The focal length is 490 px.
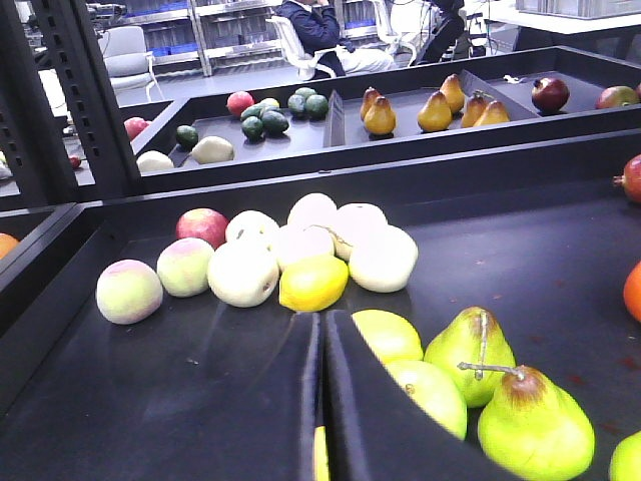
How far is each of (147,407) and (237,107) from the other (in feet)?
3.67

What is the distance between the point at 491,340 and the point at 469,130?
566 mm

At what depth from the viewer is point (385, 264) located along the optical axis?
56.9 centimetres

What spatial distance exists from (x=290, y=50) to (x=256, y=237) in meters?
2.70

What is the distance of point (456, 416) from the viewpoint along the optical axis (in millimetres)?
358

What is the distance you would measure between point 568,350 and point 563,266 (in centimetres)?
15.7

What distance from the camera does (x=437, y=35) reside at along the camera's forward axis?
236.8 cm

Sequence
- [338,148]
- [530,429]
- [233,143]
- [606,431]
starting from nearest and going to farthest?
[530,429], [606,431], [338,148], [233,143]

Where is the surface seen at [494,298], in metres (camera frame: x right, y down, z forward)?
(0.199, 0.083, 0.565)

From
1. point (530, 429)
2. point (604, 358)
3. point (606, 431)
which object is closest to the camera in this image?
point (530, 429)

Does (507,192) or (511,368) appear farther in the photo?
(507,192)

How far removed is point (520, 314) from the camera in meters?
0.53

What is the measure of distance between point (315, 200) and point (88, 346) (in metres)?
0.34

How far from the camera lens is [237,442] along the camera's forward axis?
67mm

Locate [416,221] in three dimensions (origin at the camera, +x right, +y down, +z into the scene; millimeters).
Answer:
(149, -5, 763)

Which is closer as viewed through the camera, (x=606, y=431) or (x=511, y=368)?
(x=511, y=368)

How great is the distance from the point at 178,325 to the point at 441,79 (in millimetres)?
1206

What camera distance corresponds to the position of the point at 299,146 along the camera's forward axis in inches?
46.63

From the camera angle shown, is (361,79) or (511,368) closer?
(511,368)

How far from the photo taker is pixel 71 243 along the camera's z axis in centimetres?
75.7

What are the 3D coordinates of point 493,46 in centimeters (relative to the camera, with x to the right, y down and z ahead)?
(92.2, -94.5, 264.6)

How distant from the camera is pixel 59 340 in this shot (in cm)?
61.0

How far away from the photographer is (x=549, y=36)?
86.71 inches
